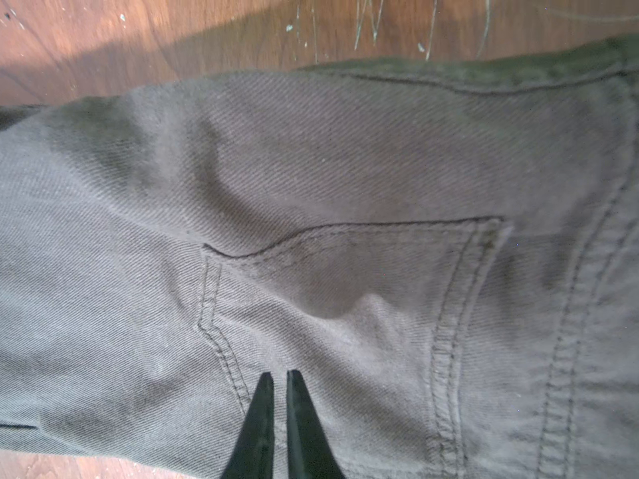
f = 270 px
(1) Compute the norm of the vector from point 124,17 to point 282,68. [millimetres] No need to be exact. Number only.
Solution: 78
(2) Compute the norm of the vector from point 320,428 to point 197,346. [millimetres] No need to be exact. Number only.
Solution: 88
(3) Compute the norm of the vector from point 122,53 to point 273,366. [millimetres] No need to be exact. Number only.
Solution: 160
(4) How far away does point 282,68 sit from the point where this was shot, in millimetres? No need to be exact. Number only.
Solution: 114
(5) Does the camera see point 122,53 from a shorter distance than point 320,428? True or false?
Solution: False.
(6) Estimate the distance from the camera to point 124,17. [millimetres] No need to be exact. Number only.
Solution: 113
